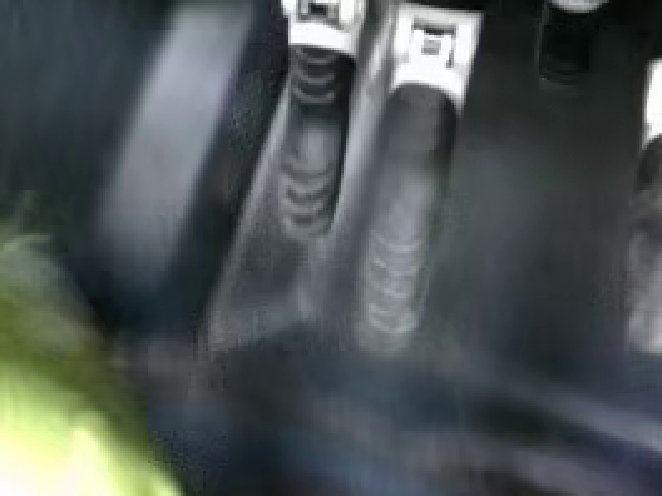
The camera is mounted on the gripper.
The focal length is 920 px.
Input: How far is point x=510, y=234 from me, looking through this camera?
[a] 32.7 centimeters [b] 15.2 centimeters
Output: [a]
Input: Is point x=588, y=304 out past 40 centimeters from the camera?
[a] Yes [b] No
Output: [b]
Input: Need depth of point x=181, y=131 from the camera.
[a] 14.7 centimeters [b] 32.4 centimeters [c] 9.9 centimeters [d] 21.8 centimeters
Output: [b]
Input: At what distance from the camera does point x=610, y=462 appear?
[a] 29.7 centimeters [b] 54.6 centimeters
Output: [a]
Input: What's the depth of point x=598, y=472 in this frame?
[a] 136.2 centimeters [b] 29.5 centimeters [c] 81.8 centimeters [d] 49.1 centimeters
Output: [b]
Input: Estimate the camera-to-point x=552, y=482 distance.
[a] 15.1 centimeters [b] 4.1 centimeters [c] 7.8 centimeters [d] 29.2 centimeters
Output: [d]
